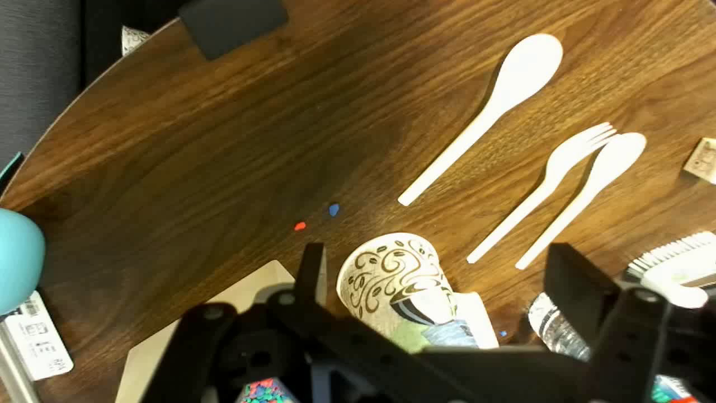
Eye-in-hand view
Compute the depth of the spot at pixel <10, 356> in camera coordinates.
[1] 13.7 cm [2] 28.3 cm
2
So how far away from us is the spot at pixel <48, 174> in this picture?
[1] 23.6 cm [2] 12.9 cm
1
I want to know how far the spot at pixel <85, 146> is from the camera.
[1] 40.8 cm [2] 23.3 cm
2
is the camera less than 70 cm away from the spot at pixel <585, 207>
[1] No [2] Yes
2
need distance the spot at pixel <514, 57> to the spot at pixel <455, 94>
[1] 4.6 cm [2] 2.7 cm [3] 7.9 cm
1
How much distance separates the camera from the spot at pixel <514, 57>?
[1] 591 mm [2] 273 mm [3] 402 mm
2
